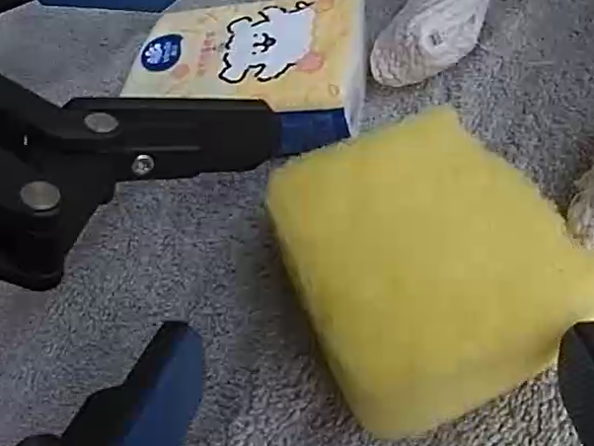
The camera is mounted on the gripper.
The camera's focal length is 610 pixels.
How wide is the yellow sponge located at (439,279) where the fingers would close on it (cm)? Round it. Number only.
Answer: 6
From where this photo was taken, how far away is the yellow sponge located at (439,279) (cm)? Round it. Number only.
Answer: 12
